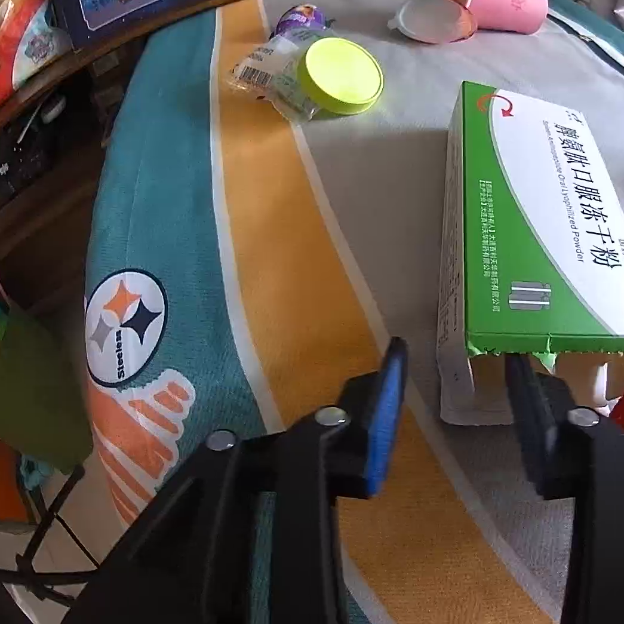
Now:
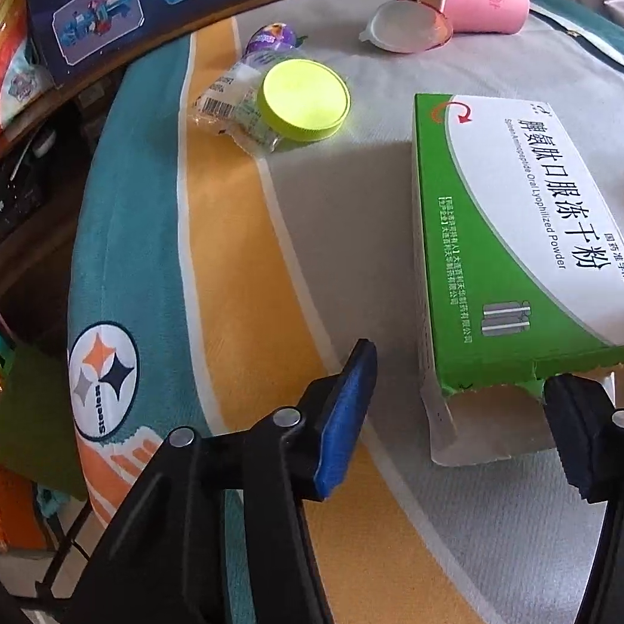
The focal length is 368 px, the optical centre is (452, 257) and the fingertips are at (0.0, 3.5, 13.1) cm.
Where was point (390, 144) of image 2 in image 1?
[422, 125]
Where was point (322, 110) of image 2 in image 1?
[358, 86]
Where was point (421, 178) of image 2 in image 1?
[464, 160]
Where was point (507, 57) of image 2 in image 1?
[525, 56]
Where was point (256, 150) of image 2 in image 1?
[294, 117]
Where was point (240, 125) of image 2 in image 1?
[279, 93]
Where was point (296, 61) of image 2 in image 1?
[334, 40]
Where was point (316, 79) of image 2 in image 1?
[353, 57]
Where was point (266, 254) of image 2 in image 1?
[304, 212]
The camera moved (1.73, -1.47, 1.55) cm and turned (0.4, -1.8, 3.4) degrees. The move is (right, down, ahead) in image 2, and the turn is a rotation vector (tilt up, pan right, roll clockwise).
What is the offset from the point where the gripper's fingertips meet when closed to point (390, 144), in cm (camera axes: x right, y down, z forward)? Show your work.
In image 1: (422, 125)
Lens distortion: small
Corrected for the turn = (422, 125) rotated by (-0.4, 1.8, -3.4) degrees = (426, 130)
Disparity in x = 426 − 390 = 36 px
Pixels from centre = 426 − 452 = -26 px
Depth = (focal length × move right − pixels from centre × move ahead) / disparity = (368 × 1.73 − (-26) × 1.55) / 36 = (636.64 − (-40.3)) / 36 = 676.94 / 36 = 18.8 cm
Right of the camera ≈ -3.3 cm
Down from the camera ≈ -6.0 cm
From the fingertips = (right, down, depth) − fingertips = (-3.3, -6.0, 18.8) − (0.0, 3.5, 13.1) = (-3.3, -9.5, 5.7) cm
Would closing now pinch that exact spot? no
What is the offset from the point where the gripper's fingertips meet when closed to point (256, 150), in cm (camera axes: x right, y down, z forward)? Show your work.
In image 1: (294, 117)
Lens distortion: too large to triangulate
Depth by eye ≈ 17.5 cm
Right of the camera ≈ -10.7 cm
Down from the camera ≈ -5.9 cm
From the fingertips = (right, down, depth) − fingertips = (-10.7, -5.9, 17.5) − (0.0, 3.5, 13.1) = (-10.7, -9.4, 4.4) cm
Would closing now pinch that exact spot? no
